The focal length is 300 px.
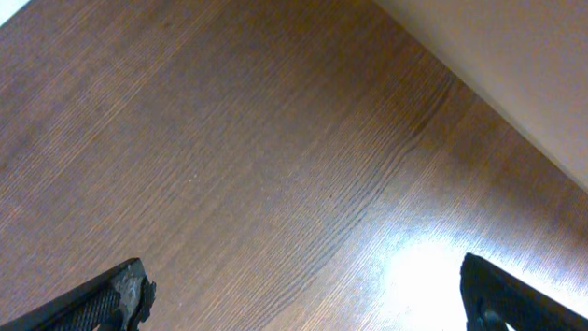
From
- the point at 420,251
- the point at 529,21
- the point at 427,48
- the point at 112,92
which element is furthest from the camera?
the point at 427,48

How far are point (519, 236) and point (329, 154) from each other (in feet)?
0.828

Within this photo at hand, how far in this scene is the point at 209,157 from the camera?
32.5 cm

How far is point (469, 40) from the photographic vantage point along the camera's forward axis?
33.5 centimetres

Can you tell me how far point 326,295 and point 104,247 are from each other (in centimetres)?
23.5

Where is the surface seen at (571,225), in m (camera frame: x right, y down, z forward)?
(0.345, 0.075, 0.376)

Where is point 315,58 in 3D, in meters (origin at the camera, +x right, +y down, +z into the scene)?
(0.024, -0.125, 0.353)

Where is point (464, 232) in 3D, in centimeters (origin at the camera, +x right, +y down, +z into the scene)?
(20.0, 7.9, 35.6)

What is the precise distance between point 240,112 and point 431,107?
229 millimetres

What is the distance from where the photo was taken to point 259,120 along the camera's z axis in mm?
337

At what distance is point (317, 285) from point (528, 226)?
269mm

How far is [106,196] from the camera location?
30.6 centimetres

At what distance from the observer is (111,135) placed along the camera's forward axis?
31.3 cm

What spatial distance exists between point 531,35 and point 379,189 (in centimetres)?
20.7

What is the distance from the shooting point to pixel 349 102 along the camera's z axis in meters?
0.353

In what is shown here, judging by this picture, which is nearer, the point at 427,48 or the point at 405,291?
the point at 405,291

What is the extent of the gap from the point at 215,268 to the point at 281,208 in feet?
0.305

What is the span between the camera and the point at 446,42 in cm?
35.6

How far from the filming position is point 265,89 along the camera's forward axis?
34.1cm

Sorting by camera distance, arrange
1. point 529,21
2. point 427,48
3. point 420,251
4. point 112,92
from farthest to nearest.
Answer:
point 427,48 > point 420,251 > point 112,92 > point 529,21

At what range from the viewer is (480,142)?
0.371 meters

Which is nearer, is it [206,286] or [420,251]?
[206,286]
